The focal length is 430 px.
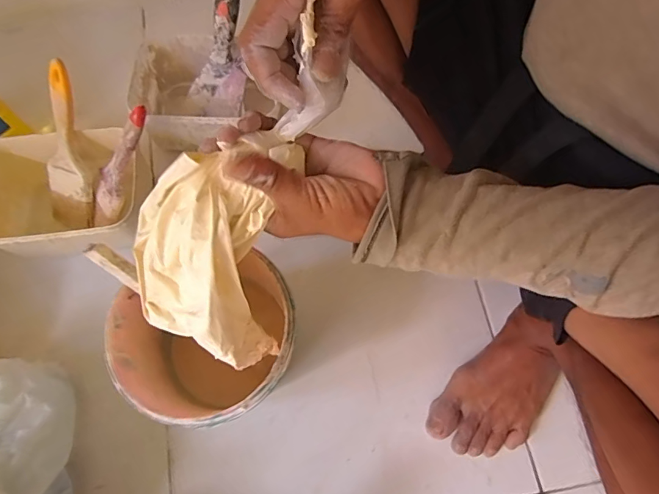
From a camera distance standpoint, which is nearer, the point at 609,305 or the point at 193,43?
the point at 609,305

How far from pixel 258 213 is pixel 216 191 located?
0.031 meters

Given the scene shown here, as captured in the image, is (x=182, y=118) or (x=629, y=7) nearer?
(x=629, y=7)

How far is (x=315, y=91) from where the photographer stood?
0.852ft

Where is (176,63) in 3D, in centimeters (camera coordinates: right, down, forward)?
(-22.6, -26.9, 62.6)

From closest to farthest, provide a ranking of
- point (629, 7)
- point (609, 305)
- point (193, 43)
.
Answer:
point (629, 7), point (609, 305), point (193, 43)

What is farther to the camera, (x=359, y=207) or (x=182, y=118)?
(x=182, y=118)

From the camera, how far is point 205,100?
60.4 cm

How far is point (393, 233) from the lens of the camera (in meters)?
0.282

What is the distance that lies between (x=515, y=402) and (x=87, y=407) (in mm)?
496

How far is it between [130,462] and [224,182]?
15.36 inches

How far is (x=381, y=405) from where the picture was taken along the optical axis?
0.513 m

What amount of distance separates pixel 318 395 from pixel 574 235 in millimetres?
349

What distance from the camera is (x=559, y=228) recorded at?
27.0 cm

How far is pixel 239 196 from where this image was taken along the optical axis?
0.942 ft

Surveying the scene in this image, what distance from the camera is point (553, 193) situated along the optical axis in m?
0.285

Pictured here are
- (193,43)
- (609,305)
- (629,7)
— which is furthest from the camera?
(193,43)

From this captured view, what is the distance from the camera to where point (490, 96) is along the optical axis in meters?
0.378

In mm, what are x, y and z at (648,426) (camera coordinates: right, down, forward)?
(172, 97, 238)

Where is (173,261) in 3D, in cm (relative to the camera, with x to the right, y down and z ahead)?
(-11.5, 1.1, 31.6)

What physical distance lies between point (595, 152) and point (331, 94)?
0.198 m

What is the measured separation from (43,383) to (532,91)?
1.768ft

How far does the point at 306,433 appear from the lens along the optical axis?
502mm
